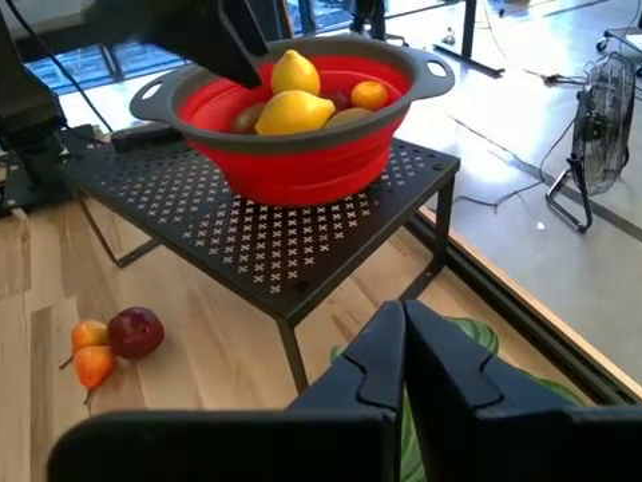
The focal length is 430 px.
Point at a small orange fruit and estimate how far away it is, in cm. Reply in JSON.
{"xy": [368, 98], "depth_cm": 36.2}
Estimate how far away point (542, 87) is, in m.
2.832
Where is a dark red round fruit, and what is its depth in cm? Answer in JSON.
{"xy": [137, 332], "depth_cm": 38.5}
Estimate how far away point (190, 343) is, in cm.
41.7
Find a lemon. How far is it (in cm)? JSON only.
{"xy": [297, 113], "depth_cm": 33.0}
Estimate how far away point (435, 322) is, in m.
0.090
